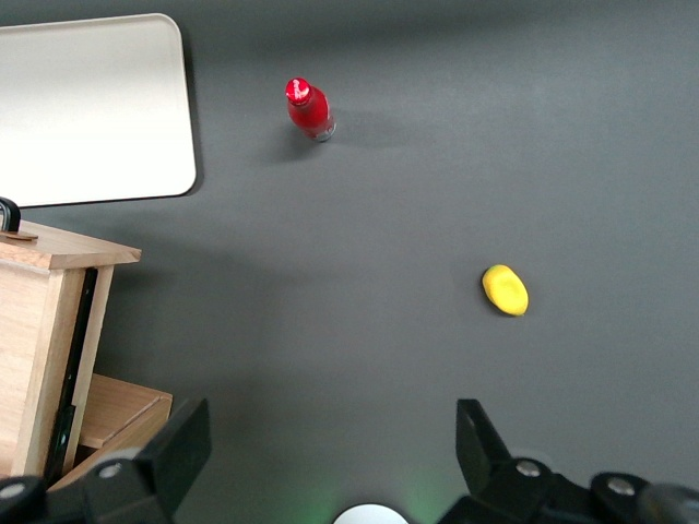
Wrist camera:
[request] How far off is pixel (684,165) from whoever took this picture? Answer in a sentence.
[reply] It's 25.5 inches away.
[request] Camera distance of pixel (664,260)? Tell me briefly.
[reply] Approximately 26.1 inches.
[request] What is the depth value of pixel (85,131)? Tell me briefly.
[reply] Roughly 25.9 inches.
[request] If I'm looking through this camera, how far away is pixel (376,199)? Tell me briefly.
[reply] About 26.1 inches.
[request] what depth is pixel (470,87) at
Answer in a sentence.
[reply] The camera is 25.2 inches from pixel (470,87).
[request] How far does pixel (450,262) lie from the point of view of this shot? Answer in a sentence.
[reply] That's 26.4 inches.
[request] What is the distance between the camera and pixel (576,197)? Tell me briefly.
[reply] Maybe 25.8 inches.
